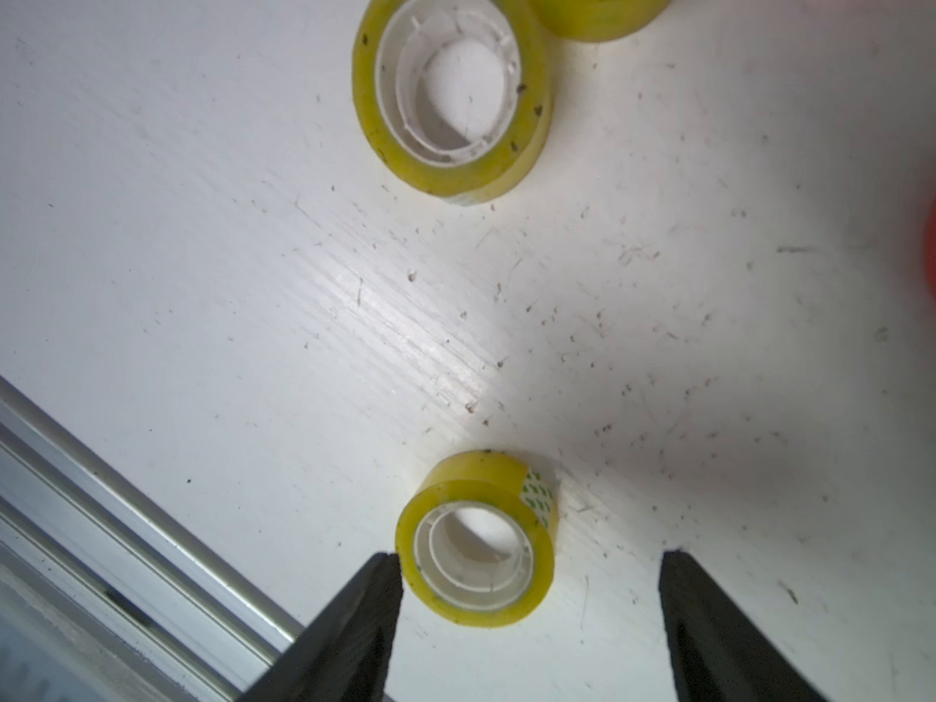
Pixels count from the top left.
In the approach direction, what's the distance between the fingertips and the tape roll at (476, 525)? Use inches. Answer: 1.3
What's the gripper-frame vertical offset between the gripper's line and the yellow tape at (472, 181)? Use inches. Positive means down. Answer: -3.1
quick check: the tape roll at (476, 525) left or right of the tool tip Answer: left
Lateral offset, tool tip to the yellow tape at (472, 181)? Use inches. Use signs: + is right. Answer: -0.6
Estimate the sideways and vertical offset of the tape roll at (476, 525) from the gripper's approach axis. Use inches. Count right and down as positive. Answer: -0.7, 0.9
